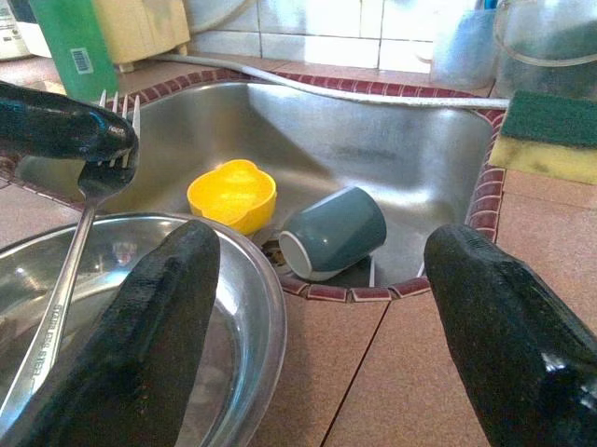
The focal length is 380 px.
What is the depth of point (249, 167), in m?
0.504
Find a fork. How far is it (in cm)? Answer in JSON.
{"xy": [103, 179], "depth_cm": 18.0}
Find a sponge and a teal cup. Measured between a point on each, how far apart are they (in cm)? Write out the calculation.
Sponge: at (548, 135), depth ≈ 25.9 cm
Teal cup: at (328, 237), depth ≈ 37.9 cm
Gap across the image ≈ 16.1 cm
Depth gap = 37.9 − 25.9 = 12.0 cm
Distance = √(gap across the image² + depth gap²) = √(16.1² + 12.0²) = 20.1 cm
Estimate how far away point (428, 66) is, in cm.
48.1
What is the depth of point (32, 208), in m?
0.259
